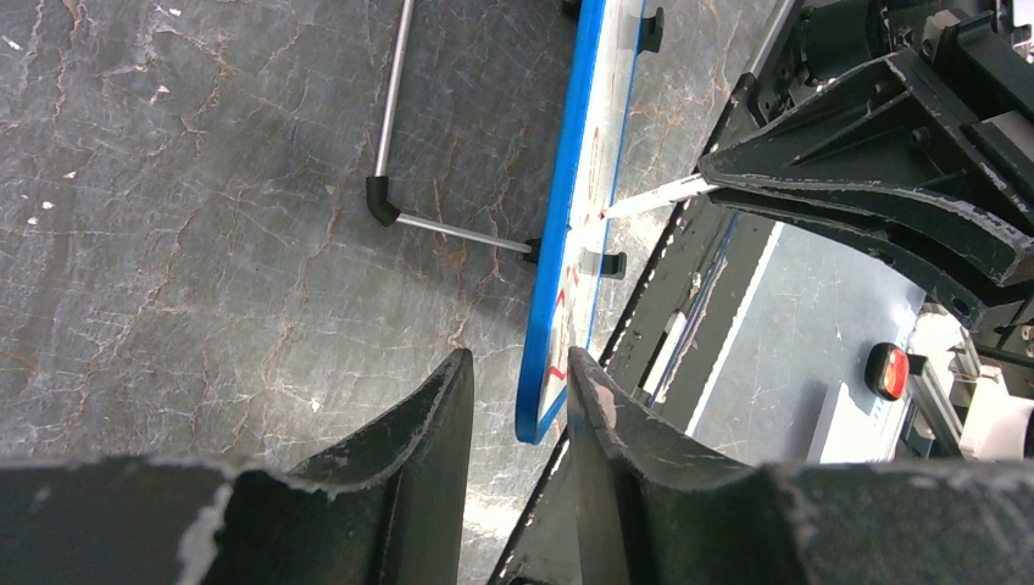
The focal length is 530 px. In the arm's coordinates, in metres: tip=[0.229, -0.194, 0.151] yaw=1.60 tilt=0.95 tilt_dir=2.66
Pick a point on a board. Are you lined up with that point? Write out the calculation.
Board: pixel (561, 277)
Spot straight below the gripper: (362, 311)
Offset right in the image ≈ 0.000 m
Offset up in the image ≈ 0.024 m
Image right, in the arm's axes = (cos(yaw), sin(yaw)) = (cos(1.60), sin(1.60)) = (-0.029, 1.000)
Image up, in the arm's axes = (-sin(yaw), cos(yaw)) = (-1.000, -0.029)
Move = offset right × image right + offset up × image up = 0.000 × (-0.029, 1.000) + 0.024 × (-1.000, -0.029) = (-0.024, -0.001) m
Goal = tip + move = (0.229, -0.194) + (-0.024, -0.001) = (0.205, -0.195) m
Distance to move = √((-0.024)² + (-0.001)²) = 0.024 m
Lined up (within 0.02 m)? 0.024 ≥ 0.02, so no
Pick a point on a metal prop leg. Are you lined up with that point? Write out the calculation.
Metal prop leg: pixel (385, 212)
Spot straight below the gripper: (362, 311)
Offset right in the image ≈ 0.012 m
Offset up in the image ≈ 0.050 m
Image right, in the arm's axes = (cos(yaw), sin(yaw)) = (cos(1.60), sin(1.60)) = (-0.029, 1.000)
Image up, in the arm's axes = (-sin(yaw), cos(yaw)) = (-1.000, -0.029)
Move = offset right × image right + offset up × image up = 0.012 × (-0.029, 1.000) + 0.050 × (-1.000, -0.029) = (-0.050, 0.011) m
Goal = tip + move = (0.229, -0.194) + (-0.050, 0.011) = (0.179, -0.183) m
Distance to move = √((-0.050)² + 0.011²) = 0.051 m
Lined up (within 0.02 m)? 0.051 ≥ 0.02, so no
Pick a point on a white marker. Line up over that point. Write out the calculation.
White marker: pixel (687, 188)
Spot straight below the gripper: (362, 311)
Offset right in the image ≈ 0.120 m
Offset up in the image ≈ 0.059 m
Image right, in the arm's axes = (cos(yaw), sin(yaw)) = (cos(1.60), sin(1.60)) = (-0.029, 1.000)
Image up, in the arm's axes = (-sin(yaw), cos(yaw)) = (-1.000, -0.029)
Move = offset right × image right + offset up × image up = 0.120 × (-0.029, 1.000) + 0.059 × (-1.000, -0.029) = (-0.062, 0.118) m
Goal = tip + move = (0.229, -0.194) + (-0.062, 0.118) = (0.167, -0.076) m
Distance to move = √((-0.062)² + 0.118²) = 0.133 m
Lined up before moving (within 0.02 m)? 0.133 ≥ 0.02, so no
